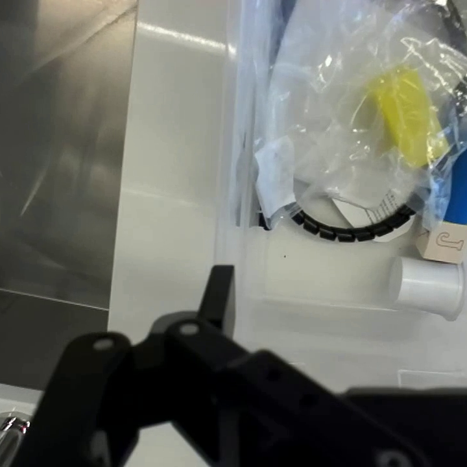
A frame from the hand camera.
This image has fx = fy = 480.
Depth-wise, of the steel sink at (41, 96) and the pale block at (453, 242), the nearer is the pale block.
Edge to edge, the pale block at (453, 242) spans 3.4 centimetres.
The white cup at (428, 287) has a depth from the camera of 34.5 centimetres.
